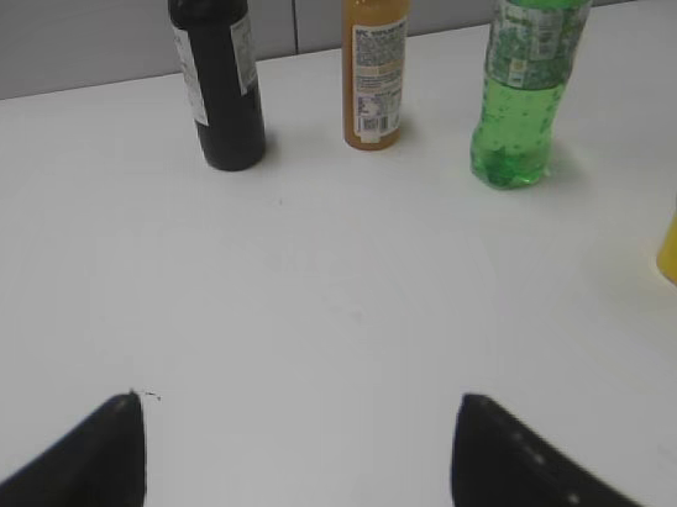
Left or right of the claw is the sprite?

right

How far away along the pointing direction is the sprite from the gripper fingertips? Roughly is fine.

0.32 metres

